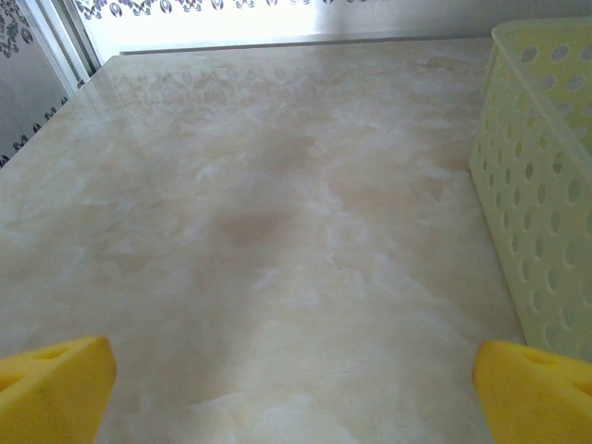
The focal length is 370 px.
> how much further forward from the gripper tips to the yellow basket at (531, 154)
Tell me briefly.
The yellow basket: 7.6 centimeters.
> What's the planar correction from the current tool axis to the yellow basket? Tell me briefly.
Just 9.7 centimeters right and 3.3 centimeters up.
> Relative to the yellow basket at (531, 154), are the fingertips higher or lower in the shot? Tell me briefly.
In the shot, the fingertips appear lower than the yellow basket at (531, 154).
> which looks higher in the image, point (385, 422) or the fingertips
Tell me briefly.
The fingertips are higher in the image.
